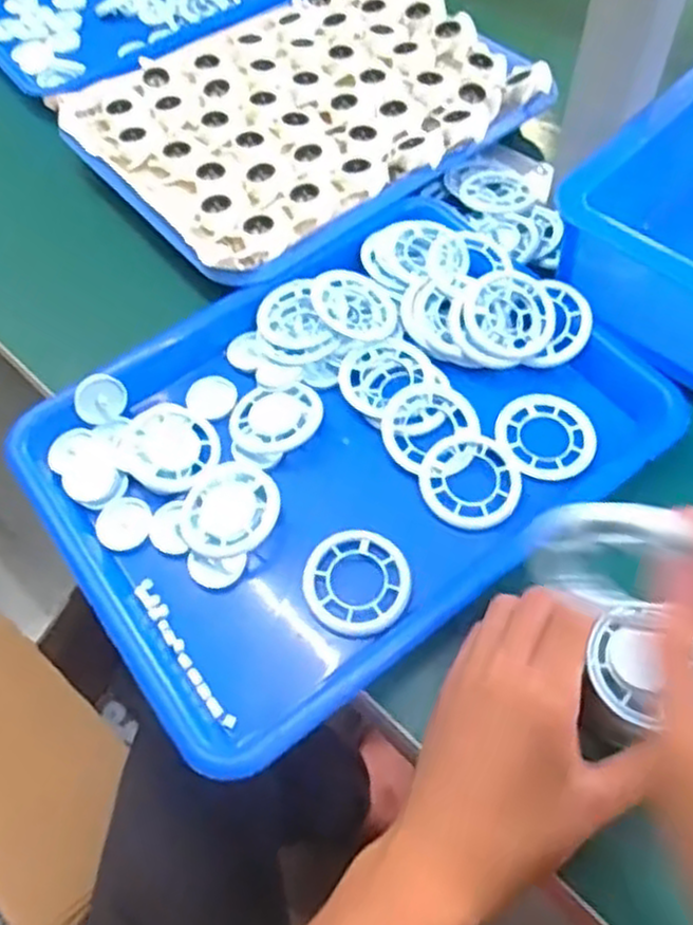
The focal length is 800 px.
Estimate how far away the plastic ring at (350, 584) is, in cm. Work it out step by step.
Opposite edges: (301, 584), (412, 584)
Real size ~ 6.0 cm
Size in pixels = 412 - 301 = 111 px
Distance = focal length * real size / size in pixels = 800 * 6.0 / 111 = 43.2 cm
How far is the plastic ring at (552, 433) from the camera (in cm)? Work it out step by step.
Opposite edges: (494, 438), (597, 438)
Real size ~ 6.1 cm
Size in pixels = 597 - 494 = 103 px
Distance = focal length * real size / size in pixels = 800 * 6.1 / 103 = 47.4 cm
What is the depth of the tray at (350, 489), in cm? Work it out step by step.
Opposite edges: (126, 670), (665, 377)
Real size ~ 36.4 cm
Size in pixels = sqrt((665 - 126)**2 + (670 - 377)**2) = 613 px
Distance = focal length * real size / size in pixels = 800 * 36.4 / 613 = 47.5 cm
